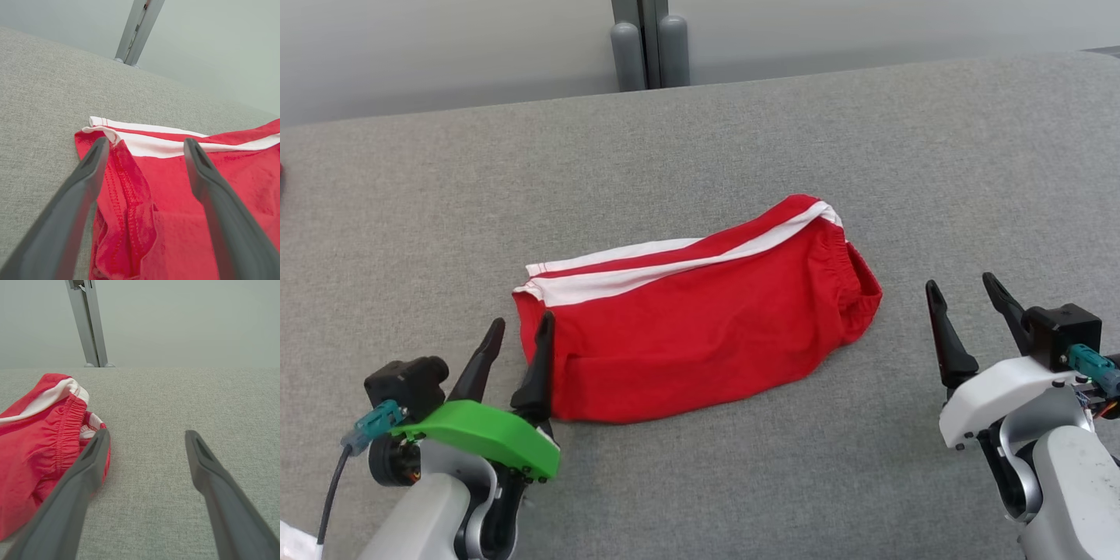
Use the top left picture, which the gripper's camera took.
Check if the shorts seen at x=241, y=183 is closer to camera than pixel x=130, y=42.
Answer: yes
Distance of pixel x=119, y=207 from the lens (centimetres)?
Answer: 15.3
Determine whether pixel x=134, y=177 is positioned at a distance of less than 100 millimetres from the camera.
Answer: no
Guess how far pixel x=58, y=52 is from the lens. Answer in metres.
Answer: 0.277
